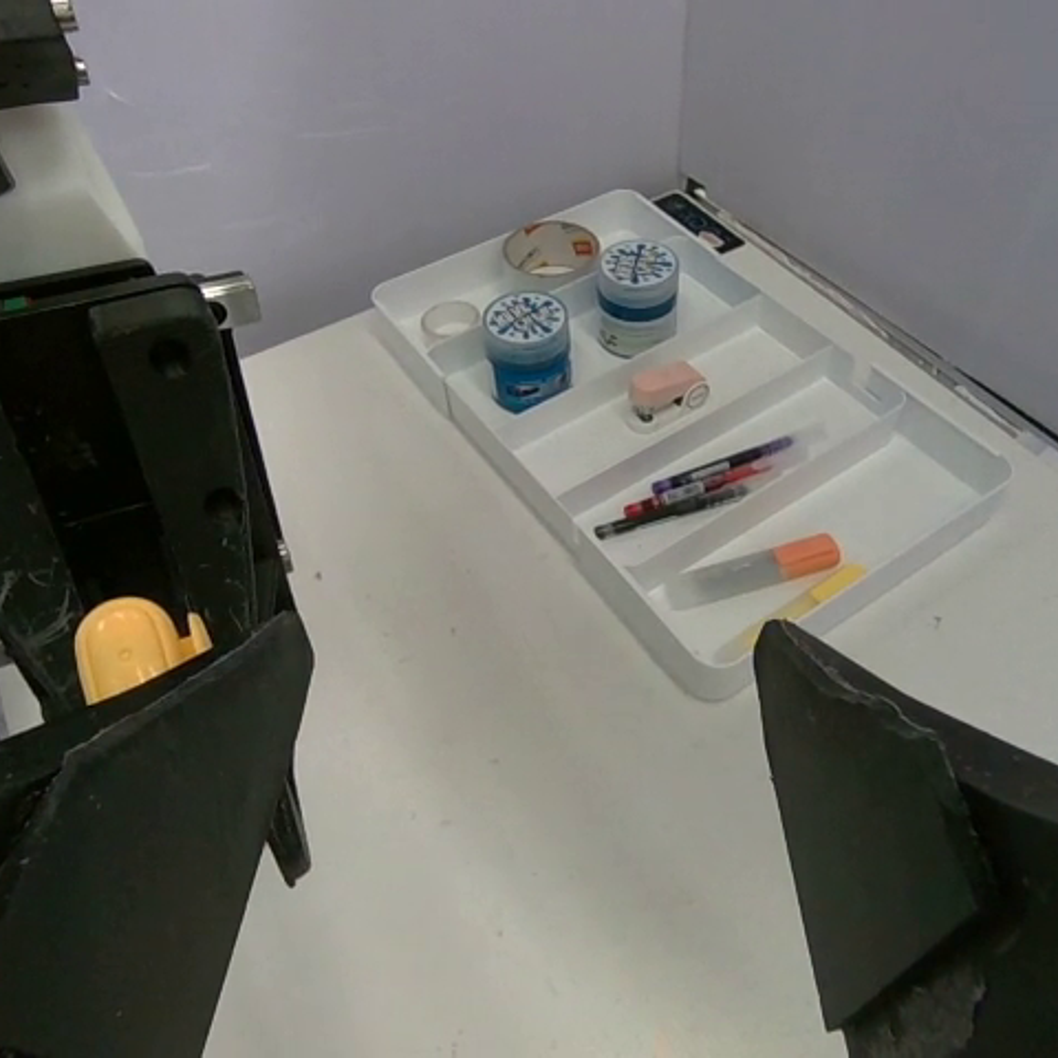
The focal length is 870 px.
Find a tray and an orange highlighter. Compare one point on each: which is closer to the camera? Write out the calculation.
Tray: pixel (887, 474), depth: about 62.0 cm
Orange highlighter: pixel (810, 556), depth: about 55.9 cm
Compare the depths: 55.9 < 62.0
Answer: orange highlighter
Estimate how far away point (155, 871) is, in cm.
9.6
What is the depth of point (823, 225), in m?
0.769
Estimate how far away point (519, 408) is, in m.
0.660
